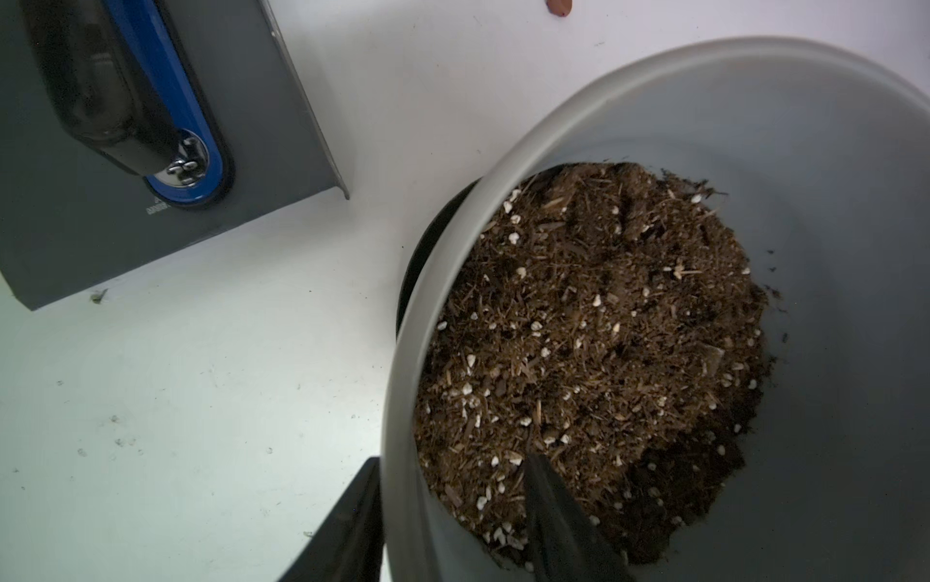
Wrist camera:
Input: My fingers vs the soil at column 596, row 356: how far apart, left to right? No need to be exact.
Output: Best guess: 7 cm to the right.
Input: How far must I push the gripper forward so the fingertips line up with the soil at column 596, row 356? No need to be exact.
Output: It's 6 cm.
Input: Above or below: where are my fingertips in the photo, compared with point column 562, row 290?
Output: The fingertips appear below point column 562, row 290 in the photo.
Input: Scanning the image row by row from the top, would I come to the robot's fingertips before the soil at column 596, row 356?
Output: No.
